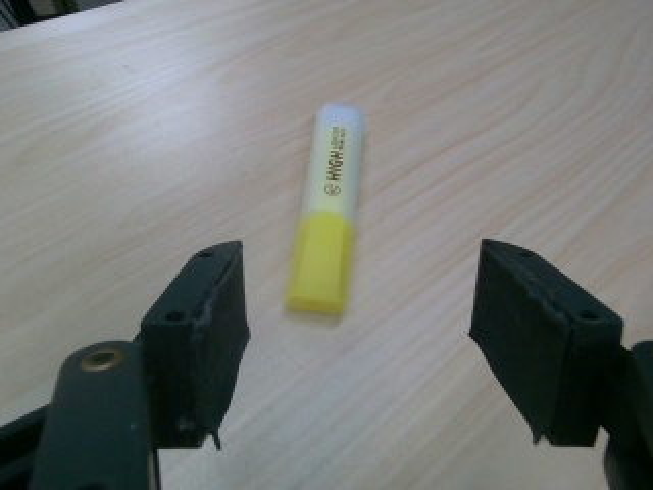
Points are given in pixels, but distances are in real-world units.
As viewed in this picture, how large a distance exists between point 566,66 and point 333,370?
28.5cm

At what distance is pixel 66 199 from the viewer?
0.197 meters

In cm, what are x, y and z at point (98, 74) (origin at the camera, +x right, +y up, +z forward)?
(-13.0, 9.8, 24.8)

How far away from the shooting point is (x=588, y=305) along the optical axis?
0.074 metres

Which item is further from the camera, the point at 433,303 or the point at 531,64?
the point at 531,64

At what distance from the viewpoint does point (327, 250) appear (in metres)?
0.181

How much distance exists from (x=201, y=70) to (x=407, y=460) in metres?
0.233

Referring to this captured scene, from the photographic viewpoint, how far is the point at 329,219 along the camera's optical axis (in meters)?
0.190

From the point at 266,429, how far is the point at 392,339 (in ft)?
0.196

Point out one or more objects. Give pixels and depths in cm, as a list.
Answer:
- yellow highlighter (329, 209): 19.4 cm

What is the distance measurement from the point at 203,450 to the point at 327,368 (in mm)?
52

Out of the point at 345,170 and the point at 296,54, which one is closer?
the point at 345,170

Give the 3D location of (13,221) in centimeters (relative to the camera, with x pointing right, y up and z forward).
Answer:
(-13.5, 1.0, 18.6)

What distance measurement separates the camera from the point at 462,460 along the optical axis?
15.5cm

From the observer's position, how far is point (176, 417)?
7.1 cm

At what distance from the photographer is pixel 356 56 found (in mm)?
290

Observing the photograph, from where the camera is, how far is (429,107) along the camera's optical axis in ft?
0.881

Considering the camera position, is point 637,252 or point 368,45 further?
point 368,45
